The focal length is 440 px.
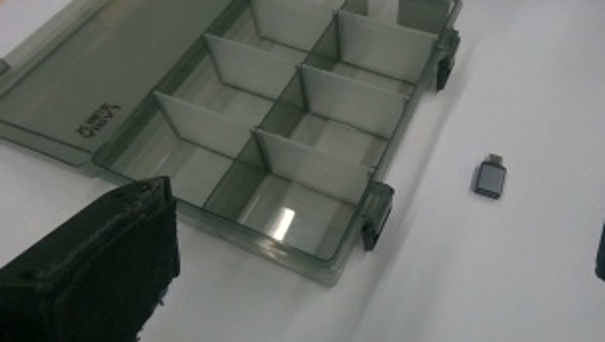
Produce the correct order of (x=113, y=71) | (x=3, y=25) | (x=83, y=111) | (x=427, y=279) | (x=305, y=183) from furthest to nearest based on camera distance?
1. (x=3, y=25)
2. (x=113, y=71)
3. (x=83, y=111)
4. (x=305, y=183)
5. (x=427, y=279)

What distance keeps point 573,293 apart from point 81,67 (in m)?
0.33

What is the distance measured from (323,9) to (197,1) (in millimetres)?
116

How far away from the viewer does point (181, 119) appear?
9.88 inches

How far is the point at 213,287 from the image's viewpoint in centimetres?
22.6

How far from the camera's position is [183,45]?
311 millimetres

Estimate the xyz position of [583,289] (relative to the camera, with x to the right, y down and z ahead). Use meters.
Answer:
(0.141, 0.060, 0.204)

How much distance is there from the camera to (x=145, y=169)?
26.3cm

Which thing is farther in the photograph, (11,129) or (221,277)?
(11,129)

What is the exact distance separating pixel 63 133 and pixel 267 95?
12.2 cm

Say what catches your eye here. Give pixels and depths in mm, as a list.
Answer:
- box lid (113,75): 303 mm

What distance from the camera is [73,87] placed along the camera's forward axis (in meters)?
0.30

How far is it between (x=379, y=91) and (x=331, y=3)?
0.11 metres

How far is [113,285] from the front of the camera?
69 millimetres

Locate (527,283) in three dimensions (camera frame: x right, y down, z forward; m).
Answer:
(0.114, 0.057, 0.209)

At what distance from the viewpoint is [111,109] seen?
0.27 m

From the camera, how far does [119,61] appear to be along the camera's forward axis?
12.19 inches

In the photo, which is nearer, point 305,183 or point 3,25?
point 305,183
